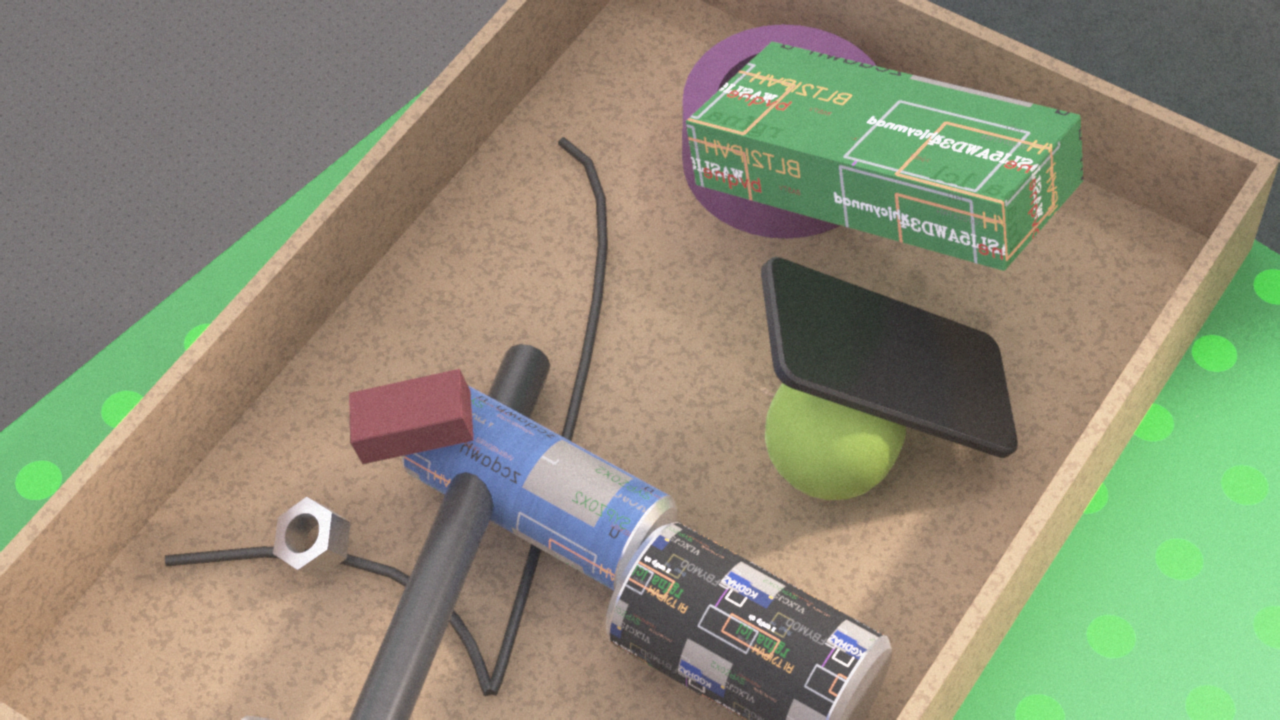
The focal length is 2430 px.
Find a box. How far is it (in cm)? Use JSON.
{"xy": [888, 153], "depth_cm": 119.4}
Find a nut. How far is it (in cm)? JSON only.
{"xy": [298, 532], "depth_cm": 119.7}
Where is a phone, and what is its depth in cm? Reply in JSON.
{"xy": [887, 358], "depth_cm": 118.1}
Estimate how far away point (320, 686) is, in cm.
116.4
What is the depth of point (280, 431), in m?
1.248
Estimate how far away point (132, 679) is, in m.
1.167
